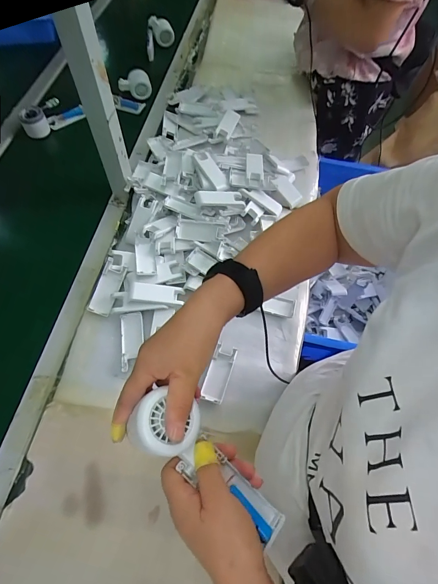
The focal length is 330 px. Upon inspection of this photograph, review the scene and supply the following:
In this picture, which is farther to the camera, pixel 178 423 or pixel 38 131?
pixel 38 131

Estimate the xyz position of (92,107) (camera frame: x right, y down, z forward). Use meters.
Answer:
(-0.210, -0.306, 0.544)

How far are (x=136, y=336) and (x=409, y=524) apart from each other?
1.580ft

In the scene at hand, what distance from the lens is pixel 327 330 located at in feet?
2.817

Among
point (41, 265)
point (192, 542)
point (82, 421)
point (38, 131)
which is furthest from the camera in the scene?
point (41, 265)

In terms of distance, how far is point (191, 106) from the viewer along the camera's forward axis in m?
0.802

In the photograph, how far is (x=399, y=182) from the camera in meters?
0.298

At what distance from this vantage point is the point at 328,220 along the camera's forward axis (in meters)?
0.359

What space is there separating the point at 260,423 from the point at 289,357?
12.5 centimetres

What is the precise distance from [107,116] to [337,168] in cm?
61.1

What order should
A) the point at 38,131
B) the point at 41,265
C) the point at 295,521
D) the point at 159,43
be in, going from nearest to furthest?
the point at 295,521, the point at 38,131, the point at 159,43, the point at 41,265

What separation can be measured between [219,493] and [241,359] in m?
0.318

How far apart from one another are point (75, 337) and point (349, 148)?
3.180 ft

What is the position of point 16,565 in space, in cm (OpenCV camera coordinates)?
(-27.5, 37.0, 44.5)

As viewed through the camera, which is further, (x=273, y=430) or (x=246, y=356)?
(x=246, y=356)

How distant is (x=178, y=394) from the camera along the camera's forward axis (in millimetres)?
283

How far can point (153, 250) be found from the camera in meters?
0.633

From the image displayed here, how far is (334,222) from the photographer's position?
359mm

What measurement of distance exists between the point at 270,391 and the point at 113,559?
33.0 cm

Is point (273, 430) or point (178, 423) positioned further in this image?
point (273, 430)

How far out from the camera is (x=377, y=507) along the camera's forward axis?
0.618ft

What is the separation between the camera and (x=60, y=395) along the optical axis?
535 millimetres

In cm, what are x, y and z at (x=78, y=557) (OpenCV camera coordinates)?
(-19.5, 37.0, 45.6)
